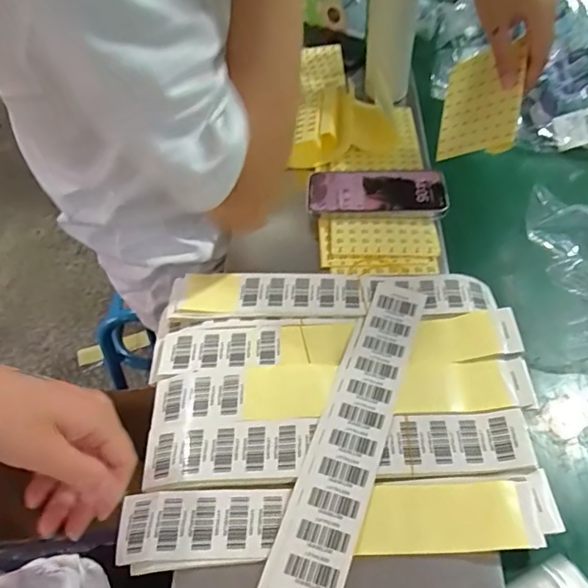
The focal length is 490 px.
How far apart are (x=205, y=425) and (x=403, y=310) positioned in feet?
0.70

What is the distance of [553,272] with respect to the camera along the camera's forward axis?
1.536 feet

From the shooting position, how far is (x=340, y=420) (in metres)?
0.40

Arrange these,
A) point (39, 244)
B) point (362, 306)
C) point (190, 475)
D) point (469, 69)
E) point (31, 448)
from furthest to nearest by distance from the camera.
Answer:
point (39, 244)
point (469, 69)
point (362, 306)
point (190, 475)
point (31, 448)

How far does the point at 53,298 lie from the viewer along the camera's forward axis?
4.707 ft

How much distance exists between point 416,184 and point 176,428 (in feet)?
1.23

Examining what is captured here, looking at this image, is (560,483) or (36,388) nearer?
(36,388)

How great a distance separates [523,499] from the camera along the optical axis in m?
0.34

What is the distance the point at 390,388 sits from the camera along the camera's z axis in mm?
415

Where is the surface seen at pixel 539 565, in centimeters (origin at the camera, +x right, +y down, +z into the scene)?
(19.3, 21.3, 34.1)

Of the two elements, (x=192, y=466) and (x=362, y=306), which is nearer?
(x=192, y=466)

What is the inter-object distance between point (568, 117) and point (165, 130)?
1.847 feet

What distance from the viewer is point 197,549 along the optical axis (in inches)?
13.59

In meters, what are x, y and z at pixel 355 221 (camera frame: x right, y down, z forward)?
(0.072, -0.077, 0.552)

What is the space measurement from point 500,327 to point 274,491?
0.829ft

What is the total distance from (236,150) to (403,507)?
1.017 feet

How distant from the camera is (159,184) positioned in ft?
1.81

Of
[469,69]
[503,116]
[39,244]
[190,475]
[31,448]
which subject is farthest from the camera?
[39,244]

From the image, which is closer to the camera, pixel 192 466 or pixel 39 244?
pixel 192 466

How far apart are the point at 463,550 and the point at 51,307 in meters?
1.35

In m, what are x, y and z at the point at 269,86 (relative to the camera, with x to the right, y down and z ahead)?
(-0.019, -0.190, 0.488)

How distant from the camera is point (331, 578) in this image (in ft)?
1.06

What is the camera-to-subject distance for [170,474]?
385mm
